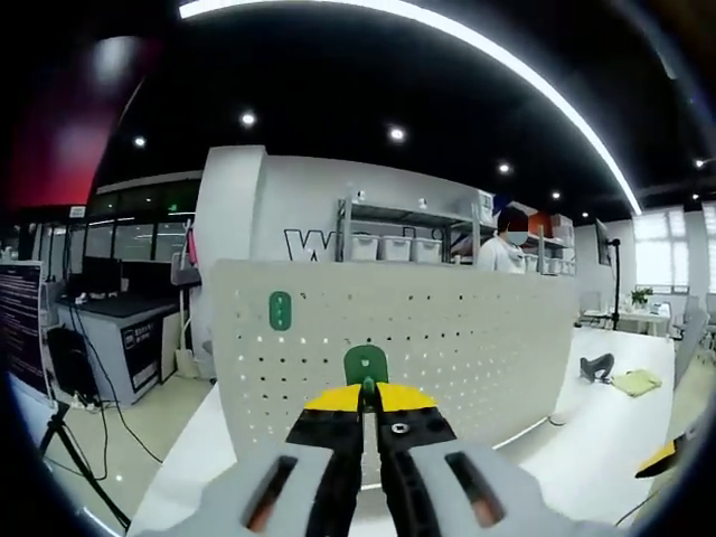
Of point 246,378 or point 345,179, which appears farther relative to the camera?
point 345,179

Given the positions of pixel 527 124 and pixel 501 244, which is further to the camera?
pixel 527 124

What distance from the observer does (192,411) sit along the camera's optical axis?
4.216 ft

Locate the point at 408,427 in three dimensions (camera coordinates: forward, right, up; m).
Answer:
(0.064, 0.014, -0.050)

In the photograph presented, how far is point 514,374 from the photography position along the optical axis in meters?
0.342

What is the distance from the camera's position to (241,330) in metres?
0.242

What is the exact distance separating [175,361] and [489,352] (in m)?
2.734

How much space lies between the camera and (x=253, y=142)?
246.0 cm

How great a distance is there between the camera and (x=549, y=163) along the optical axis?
8.331ft

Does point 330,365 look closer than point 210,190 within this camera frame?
Yes

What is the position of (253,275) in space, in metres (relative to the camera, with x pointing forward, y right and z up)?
(0.246, -0.125, -0.002)

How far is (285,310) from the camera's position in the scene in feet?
0.836

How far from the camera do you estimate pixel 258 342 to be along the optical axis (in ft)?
0.811

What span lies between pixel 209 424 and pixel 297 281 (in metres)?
0.458

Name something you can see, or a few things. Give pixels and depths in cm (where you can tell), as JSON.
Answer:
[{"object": "dark screen", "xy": [17, 324]}, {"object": "shelves", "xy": [404, 231], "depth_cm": 294.1}, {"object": "white pegboard", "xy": [448, 335], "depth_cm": 30.3}]

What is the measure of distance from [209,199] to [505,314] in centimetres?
274.8

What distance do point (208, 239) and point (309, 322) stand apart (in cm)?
245.0

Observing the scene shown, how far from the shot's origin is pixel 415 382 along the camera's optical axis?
293 mm
